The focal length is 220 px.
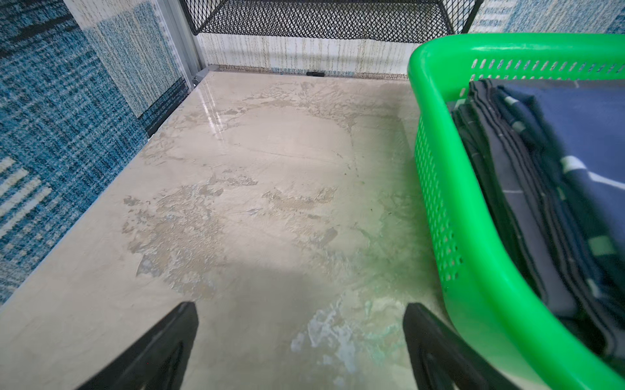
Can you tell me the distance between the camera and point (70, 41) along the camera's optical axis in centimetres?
24.6

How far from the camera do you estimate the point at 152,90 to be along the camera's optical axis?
35.6cm

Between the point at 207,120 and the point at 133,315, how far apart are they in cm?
22.5

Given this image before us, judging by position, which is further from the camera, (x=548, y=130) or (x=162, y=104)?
(x=162, y=104)

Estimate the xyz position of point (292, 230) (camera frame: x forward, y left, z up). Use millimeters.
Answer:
(198, 10, -35)

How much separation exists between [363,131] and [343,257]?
0.162 meters

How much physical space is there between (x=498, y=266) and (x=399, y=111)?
0.263m

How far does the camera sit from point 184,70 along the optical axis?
0.403m

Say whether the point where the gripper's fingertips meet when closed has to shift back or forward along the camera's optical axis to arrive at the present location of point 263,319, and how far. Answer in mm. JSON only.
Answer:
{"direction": "forward", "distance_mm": 61}

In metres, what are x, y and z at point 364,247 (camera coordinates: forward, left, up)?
(0.185, -0.051, -0.046)

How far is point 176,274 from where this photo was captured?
0.178 metres

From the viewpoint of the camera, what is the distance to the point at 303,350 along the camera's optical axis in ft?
0.473

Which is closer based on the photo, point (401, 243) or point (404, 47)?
point (401, 243)

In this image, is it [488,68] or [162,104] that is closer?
[488,68]

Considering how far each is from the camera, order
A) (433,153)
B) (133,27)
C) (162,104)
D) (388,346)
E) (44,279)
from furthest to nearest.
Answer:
(162,104) > (133,27) > (44,279) > (388,346) > (433,153)

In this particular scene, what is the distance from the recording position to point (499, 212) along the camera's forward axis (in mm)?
141

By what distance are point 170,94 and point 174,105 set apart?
2.3 centimetres

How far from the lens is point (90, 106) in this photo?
0.273 m

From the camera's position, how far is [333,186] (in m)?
0.226

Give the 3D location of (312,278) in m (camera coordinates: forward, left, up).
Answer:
(0.172, -0.007, -0.065)

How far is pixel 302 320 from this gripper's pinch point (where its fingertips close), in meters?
0.070

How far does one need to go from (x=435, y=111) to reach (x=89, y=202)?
1.282 feet

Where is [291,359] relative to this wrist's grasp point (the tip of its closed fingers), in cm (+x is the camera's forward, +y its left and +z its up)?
(4.6, 0.8, -5.3)

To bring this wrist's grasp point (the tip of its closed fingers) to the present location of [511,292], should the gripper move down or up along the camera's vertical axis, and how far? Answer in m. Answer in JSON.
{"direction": "up", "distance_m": 0.019}

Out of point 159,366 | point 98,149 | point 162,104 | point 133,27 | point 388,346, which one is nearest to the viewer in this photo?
point 159,366

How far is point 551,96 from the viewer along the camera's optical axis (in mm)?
150
